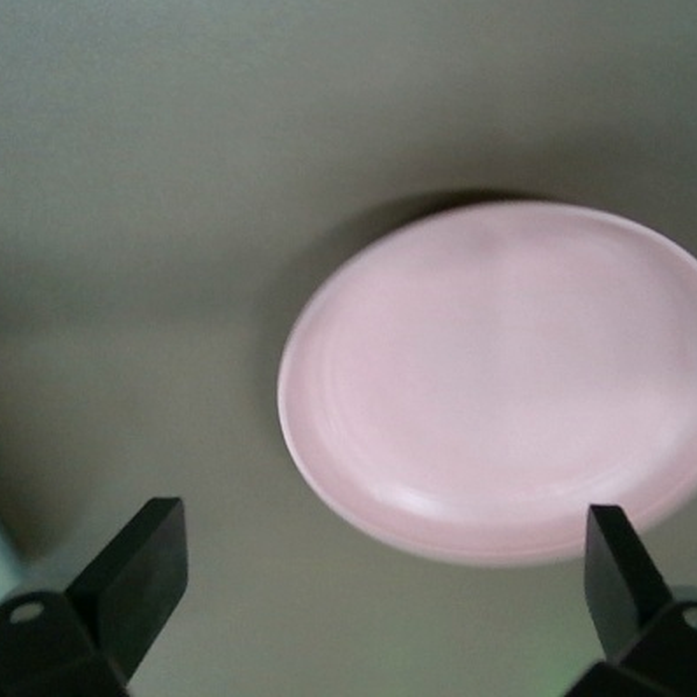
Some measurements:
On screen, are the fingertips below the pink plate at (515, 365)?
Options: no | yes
yes

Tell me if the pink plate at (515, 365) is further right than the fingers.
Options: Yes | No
Yes

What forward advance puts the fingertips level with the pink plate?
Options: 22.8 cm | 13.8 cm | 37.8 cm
13.8 cm

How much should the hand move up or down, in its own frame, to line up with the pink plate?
1.5 cm up

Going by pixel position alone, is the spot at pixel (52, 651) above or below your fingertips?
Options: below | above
below

